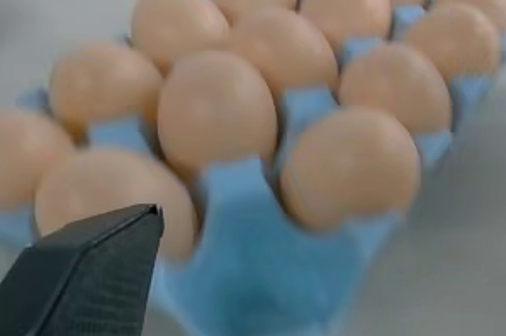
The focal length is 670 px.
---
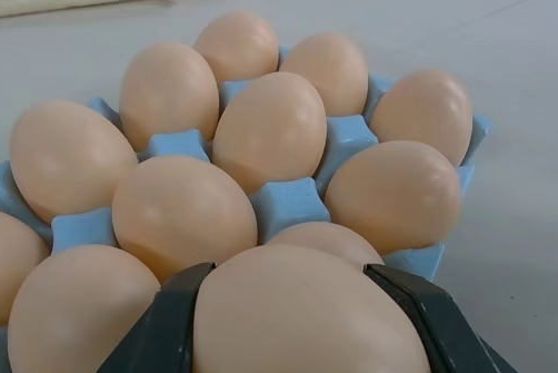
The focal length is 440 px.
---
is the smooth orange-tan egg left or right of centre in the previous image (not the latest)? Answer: Right.
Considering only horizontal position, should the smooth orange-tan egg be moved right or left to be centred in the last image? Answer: Left.
